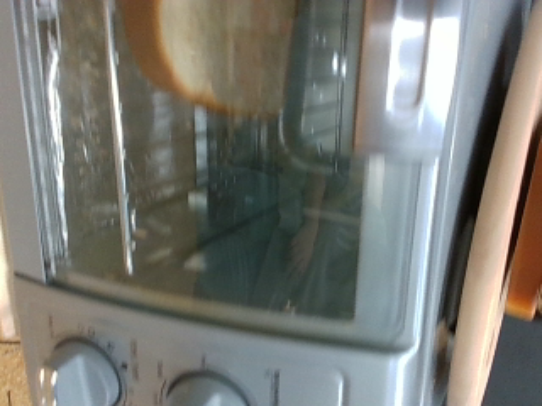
### Is the distance from the camera to the spot at x=402, y=80 greater than the distance to the spot at x=188, y=17? Return a boolean.
false

### Depth to the spot at x=432, y=322, please. Use metres. Digits only.
0.191

### For this image, is the camera closer to the spot at x=442, y=178 or not, when compared with the spot at x=110, y=307? Return a boolean.
true

### How far off is the toast @ x=221, y=51 from whoever took this picture, in metres? Digits only.
0.215

### Report the depth value at the spot at x=422, y=296. Use metres. Digits only.
0.183

### What depth does the camera see the spot at x=259, y=334 at, in metres? Digits only.
0.195

